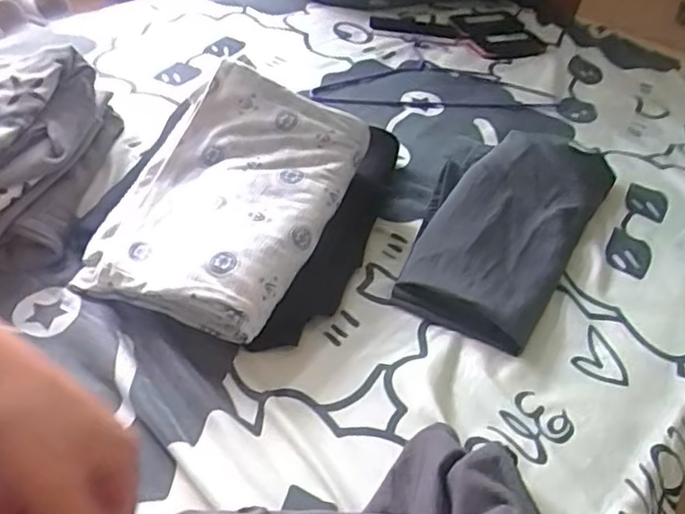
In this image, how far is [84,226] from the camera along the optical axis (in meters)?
0.696

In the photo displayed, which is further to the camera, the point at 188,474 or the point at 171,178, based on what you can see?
the point at 171,178

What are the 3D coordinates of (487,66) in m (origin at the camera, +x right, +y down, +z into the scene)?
(0.231, -0.302, 1.067)

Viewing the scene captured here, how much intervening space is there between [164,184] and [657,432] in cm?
51.2

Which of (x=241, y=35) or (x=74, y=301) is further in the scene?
(x=241, y=35)

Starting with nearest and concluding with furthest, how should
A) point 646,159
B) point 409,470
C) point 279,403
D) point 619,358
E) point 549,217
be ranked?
point 409,470 < point 279,403 < point 619,358 < point 549,217 < point 646,159

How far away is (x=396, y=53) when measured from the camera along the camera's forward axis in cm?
106.6

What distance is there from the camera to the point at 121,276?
0.603 m

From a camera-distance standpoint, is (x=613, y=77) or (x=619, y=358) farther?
(x=613, y=77)

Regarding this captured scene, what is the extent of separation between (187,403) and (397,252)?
0.906 ft

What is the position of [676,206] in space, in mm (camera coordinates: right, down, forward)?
(413, -63, 831)

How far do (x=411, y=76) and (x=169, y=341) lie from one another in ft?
1.954

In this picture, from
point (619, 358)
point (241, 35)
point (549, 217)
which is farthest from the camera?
point (241, 35)

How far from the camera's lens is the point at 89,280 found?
0.644m

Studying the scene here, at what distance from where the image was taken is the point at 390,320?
65.1 centimetres

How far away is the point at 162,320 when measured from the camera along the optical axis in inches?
24.49

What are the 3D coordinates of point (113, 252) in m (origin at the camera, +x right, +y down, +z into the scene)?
(-0.216, -0.004, 0.634)

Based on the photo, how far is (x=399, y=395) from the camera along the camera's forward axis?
1.900 ft

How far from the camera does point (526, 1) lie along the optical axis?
1.328 metres

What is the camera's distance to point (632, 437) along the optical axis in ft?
1.868

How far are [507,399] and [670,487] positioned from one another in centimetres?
15.3

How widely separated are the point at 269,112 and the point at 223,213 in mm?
134

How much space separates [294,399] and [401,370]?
0.099 m
